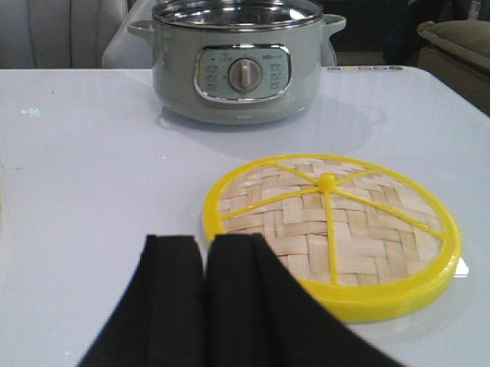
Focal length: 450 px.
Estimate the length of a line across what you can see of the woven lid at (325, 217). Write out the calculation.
Physical span ≈ 21.5 cm
Endpoints: (242, 166), (443, 290)
Span in the image = sqrt((443 - 242)^2 + (290 - 166)^2) = 236 px
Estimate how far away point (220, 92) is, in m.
0.567
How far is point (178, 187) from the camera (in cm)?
49.1
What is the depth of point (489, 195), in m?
0.467
